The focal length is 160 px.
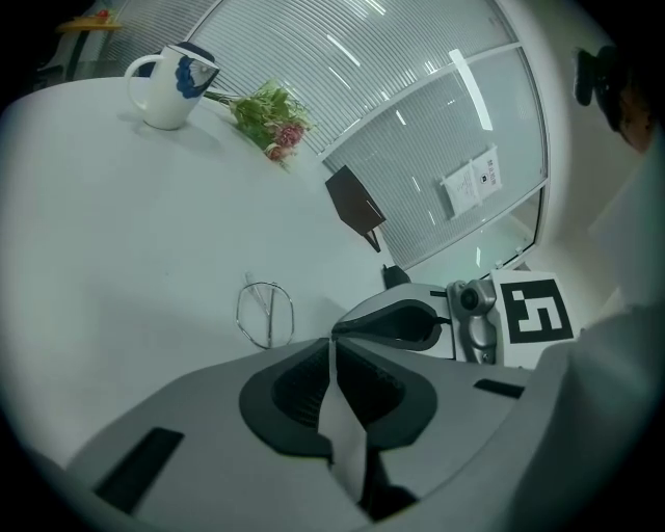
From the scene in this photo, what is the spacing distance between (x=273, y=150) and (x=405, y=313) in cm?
36.1

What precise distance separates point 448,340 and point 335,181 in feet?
1.694

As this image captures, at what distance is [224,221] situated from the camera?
133 mm

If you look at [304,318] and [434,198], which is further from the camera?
[434,198]

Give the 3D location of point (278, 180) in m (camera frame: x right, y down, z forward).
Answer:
(-0.098, -0.152, 0.264)

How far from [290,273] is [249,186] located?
136 mm

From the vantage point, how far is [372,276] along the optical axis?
0.382m

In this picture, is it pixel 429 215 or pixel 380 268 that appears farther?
pixel 429 215

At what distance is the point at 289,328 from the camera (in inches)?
5.24

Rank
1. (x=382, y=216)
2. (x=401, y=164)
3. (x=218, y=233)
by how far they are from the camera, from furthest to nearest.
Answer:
(x=401, y=164)
(x=382, y=216)
(x=218, y=233)

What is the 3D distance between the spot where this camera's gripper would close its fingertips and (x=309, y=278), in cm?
9.5

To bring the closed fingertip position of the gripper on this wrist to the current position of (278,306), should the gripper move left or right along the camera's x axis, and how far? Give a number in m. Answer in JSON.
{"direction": "left", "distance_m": 0.057}

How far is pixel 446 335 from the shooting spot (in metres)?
0.107

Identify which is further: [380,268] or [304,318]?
[380,268]

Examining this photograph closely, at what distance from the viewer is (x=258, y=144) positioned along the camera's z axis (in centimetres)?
26.9

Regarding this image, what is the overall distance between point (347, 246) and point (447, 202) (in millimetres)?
968

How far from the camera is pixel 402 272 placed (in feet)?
1.421

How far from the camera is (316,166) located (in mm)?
573

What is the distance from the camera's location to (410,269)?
127.7 centimetres

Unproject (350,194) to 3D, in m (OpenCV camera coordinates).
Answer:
(0.053, -0.193, 0.426)

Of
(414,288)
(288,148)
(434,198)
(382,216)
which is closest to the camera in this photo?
(414,288)

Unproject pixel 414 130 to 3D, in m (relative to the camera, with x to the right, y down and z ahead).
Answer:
(0.426, -0.686, 0.615)

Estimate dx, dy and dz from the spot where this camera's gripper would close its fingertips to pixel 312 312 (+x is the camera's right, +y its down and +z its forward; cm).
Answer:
(-2.9, 0.1, 5.6)

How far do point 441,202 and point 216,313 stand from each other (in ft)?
3.931

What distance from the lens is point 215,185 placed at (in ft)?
0.462

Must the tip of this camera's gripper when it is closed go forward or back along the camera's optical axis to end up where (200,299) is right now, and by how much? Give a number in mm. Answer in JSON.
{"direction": "back", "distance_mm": 24}

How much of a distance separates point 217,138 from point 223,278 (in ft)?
0.790
